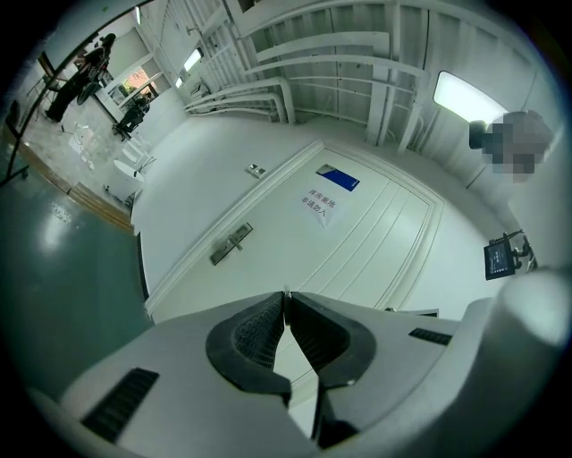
Input: Distance of the lock at column 232, row 243 from the lens?
Output: about 79.7 cm
Input: the depth at the surface at column 284, row 244?
Output: about 73.2 cm
Input: How far away from the viewer does the surface at column 304, row 148 sit?
Output: about 101.4 cm
Input: Out of the surface at column 179, row 132 and the surface at column 252, row 205, which is closer in?
Output: the surface at column 252, row 205
